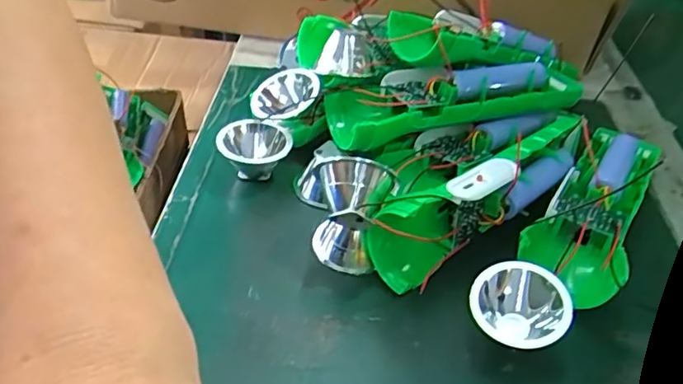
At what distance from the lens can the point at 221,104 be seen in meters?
0.440

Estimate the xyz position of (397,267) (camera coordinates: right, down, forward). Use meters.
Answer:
(0.029, 0.039, 0.309)

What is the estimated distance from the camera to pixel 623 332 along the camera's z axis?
0.965 feet

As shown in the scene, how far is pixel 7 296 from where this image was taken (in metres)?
0.141

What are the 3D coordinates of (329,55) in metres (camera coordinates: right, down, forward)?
(-0.007, -0.084, 0.370)

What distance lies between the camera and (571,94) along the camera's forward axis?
38.1 cm

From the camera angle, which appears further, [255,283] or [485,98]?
[485,98]

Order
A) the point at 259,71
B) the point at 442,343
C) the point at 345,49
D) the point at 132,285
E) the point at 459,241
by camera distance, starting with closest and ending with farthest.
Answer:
1. the point at 132,285
2. the point at 442,343
3. the point at 459,241
4. the point at 345,49
5. the point at 259,71

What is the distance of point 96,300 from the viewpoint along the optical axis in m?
0.145

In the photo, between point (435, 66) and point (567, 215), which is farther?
point (435, 66)

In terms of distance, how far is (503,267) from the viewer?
285 millimetres

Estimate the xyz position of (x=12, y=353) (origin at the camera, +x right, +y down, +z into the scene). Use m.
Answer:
(-0.072, 0.036, 0.133)

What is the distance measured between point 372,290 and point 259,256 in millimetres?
63

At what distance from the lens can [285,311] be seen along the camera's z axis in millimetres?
295

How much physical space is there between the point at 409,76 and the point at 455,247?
11.9 centimetres

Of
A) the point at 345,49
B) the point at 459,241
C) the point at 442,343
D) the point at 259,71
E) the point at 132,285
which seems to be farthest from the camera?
the point at 259,71

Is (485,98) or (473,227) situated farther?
(485,98)

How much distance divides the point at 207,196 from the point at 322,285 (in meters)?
0.099

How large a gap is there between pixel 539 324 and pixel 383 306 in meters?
0.074

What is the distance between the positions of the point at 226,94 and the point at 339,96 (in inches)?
4.66

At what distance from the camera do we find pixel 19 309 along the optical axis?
139 millimetres

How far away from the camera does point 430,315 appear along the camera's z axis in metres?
0.296
